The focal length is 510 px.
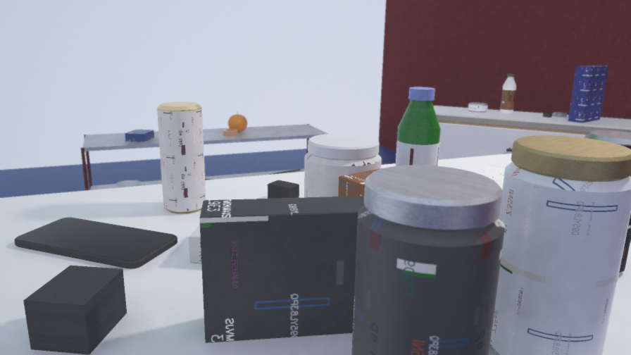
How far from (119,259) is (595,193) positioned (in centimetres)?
40.5

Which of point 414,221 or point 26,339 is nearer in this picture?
point 414,221

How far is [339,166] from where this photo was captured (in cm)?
54.8

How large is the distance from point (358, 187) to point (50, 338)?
295 mm

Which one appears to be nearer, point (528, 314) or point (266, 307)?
point (528, 314)

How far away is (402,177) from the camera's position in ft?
0.85

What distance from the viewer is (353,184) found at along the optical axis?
1.694 ft

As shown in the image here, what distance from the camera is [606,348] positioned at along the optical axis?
0.37 metres

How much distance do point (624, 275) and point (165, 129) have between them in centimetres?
51.3

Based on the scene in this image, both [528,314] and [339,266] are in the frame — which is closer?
[528,314]

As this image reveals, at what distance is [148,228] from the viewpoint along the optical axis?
58.5cm

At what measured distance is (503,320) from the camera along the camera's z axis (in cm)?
34.9

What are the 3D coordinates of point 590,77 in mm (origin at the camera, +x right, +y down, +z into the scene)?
(1097, -400, 2024)

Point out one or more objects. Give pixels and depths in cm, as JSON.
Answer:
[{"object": "block", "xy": [75, 309], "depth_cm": 34.6}, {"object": "jar", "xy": [560, 244], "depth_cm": 31.1}, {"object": "phone", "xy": [98, 241], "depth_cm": 52.4}]

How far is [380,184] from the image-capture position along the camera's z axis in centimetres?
24.5

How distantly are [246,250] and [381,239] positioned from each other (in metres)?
0.14

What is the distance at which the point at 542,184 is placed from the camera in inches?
12.21

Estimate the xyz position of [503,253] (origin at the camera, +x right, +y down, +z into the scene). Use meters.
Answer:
(0.128, 0.051, 0.344)
